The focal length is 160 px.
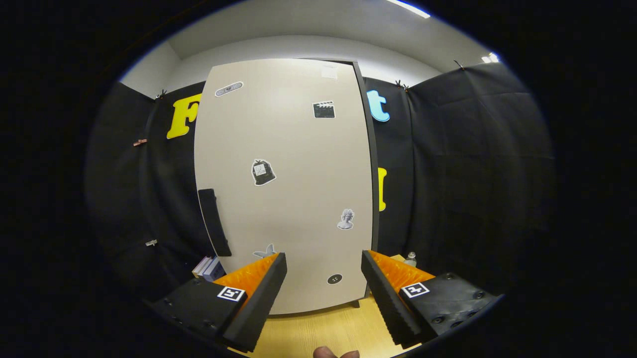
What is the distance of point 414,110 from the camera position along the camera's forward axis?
86.0cm

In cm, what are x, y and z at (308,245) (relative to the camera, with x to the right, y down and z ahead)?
(-2.5, 13.5, 29.7)

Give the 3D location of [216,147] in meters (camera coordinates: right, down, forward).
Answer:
(-0.176, -0.072, 0.227)

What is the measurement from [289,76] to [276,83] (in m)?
0.03

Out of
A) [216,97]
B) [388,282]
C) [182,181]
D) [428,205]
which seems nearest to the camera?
[388,282]

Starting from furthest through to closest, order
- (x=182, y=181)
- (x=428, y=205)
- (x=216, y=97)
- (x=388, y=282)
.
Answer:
(x=428, y=205) → (x=182, y=181) → (x=216, y=97) → (x=388, y=282)

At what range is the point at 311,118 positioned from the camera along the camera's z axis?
0.28 m

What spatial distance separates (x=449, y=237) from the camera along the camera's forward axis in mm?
702

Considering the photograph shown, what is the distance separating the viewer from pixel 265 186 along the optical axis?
262 millimetres

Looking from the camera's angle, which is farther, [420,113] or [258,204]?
[420,113]

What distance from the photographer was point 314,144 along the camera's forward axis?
28.4 centimetres

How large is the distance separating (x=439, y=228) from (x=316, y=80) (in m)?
1.06

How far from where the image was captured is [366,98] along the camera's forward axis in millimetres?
313

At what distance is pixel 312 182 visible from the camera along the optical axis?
0.947ft

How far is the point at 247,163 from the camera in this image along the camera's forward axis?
248 millimetres

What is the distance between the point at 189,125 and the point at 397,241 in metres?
1.53

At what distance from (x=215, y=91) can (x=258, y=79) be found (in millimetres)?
89

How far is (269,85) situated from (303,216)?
0.29 metres

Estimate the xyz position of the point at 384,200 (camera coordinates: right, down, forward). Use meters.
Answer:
(0.372, 0.100, 0.918)

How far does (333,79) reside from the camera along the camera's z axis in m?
0.28

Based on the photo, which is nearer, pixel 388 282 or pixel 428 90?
pixel 388 282

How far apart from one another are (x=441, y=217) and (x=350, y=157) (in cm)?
86.7

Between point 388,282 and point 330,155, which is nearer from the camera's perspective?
point 388,282
